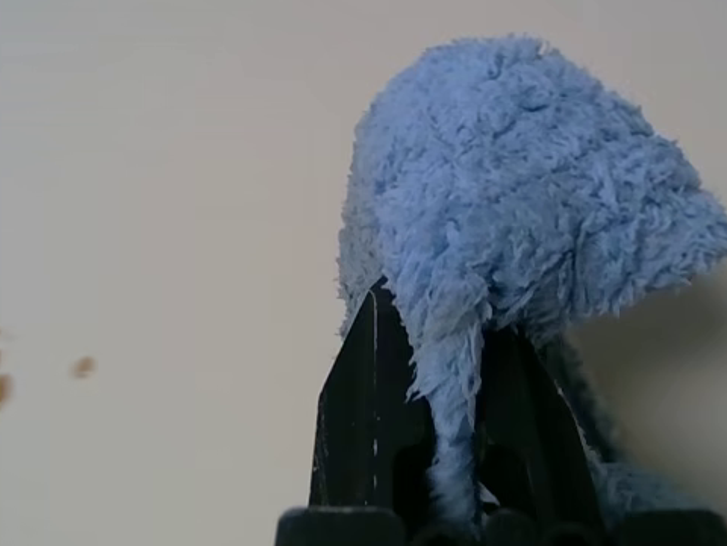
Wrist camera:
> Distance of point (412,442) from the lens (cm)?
7.7
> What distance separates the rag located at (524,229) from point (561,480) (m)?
0.035
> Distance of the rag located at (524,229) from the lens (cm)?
8.8
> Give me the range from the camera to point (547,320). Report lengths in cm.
9.7
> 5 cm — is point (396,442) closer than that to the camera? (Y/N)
N.
